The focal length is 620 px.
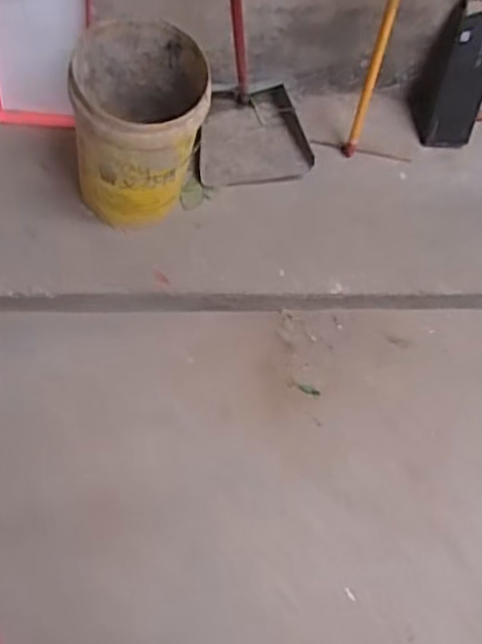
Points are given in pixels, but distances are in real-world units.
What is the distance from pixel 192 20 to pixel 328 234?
0.609 metres

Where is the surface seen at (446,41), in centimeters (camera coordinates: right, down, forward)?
(49.2, -66.4, 184.7)

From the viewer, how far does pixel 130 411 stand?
5.180 ft

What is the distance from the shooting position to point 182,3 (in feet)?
5.309

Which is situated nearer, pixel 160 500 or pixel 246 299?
pixel 160 500

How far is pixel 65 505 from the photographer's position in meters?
1.433

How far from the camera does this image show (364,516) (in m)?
1.578

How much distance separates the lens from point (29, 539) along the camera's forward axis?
54.30 inches

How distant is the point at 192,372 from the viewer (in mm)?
1661

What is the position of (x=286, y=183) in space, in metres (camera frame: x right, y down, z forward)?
(0.106, -0.342, 1.821)

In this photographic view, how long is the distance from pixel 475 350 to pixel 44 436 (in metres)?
1.221

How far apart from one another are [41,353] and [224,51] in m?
0.895

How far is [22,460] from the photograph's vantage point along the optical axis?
1475mm

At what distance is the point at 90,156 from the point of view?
1.516 meters

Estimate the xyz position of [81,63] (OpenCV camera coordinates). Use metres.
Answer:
(-0.357, -0.536, 1.473)

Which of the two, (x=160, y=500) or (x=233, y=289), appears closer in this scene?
(x=160, y=500)

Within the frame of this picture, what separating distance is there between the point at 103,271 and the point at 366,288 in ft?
2.328

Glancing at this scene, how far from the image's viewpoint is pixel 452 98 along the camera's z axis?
192.2 centimetres

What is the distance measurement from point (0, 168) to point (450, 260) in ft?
4.072

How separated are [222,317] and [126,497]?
0.555m
